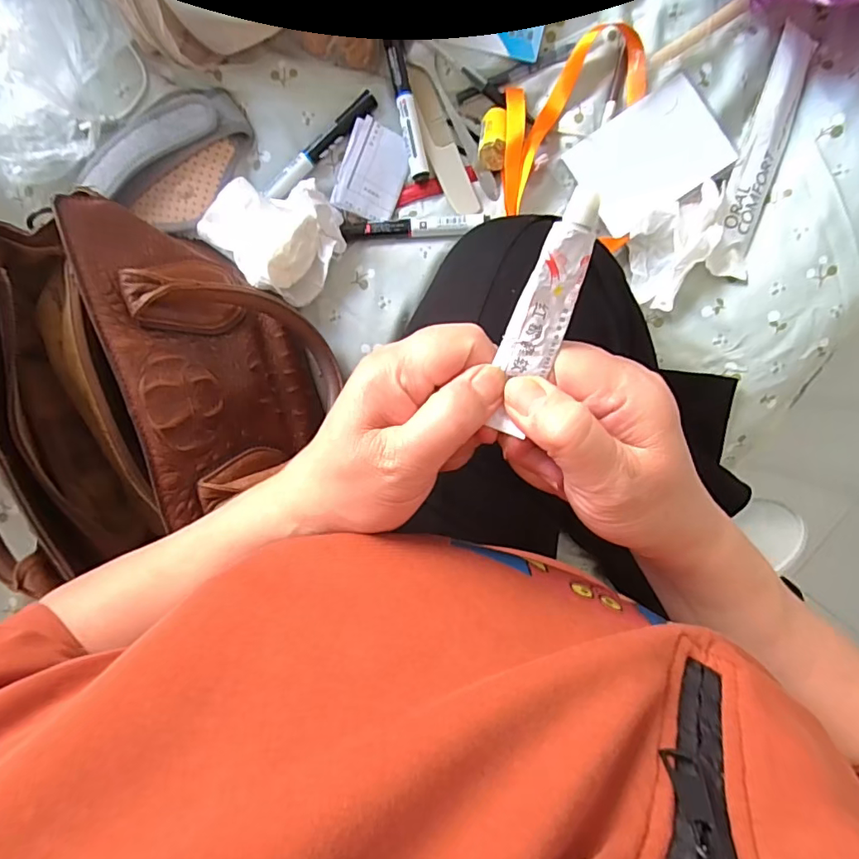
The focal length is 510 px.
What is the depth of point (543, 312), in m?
0.192
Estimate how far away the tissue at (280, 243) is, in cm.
43.6
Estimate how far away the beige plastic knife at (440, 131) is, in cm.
45.8
